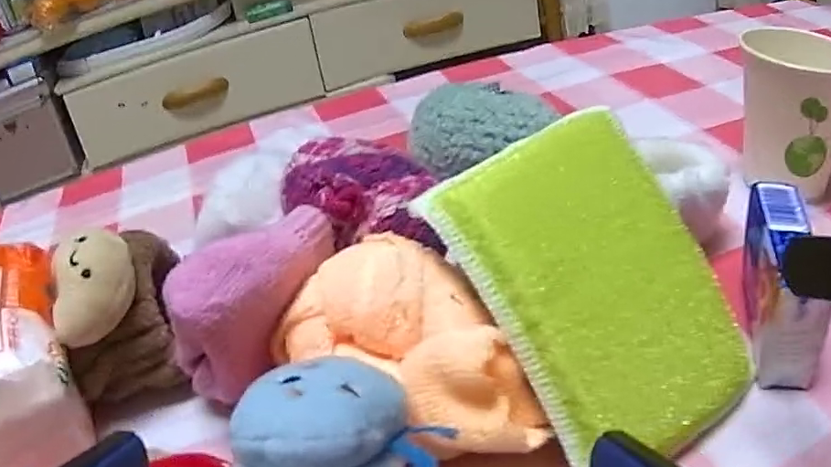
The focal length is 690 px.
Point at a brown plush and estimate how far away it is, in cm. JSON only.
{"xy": [111, 296], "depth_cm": 24.7}
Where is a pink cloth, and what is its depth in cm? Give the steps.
Position in the image: (239, 296)
Opposite edges: (181, 262), (282, 315)
Span in the image = sqrt((282 - 181)**2 + (315 - 262)**2) = 114 px
Real span ~ 3.9 cm
Depth = focal length * real span / span in the image = 690 * 3.9 / 114 = 23.6 cm
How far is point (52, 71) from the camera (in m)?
1.233
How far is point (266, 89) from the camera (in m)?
1.326
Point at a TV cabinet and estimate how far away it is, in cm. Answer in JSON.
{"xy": [212, 68], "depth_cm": 127.2}
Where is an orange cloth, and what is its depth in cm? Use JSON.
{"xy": [404, 333], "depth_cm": 21.6}
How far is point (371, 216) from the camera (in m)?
0.286
